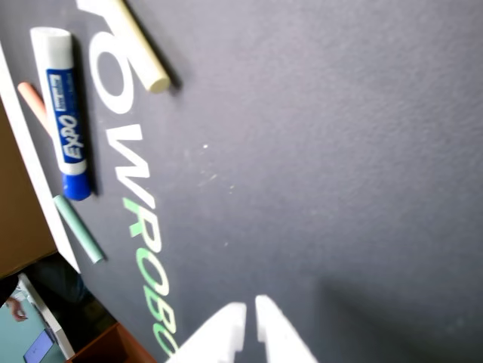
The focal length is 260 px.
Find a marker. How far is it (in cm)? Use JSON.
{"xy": [50, 41], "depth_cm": 13.4}
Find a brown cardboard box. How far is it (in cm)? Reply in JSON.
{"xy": [26, 237], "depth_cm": 45.0}
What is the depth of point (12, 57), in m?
0.23
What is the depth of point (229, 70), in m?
0.09
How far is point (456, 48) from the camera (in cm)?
5.1
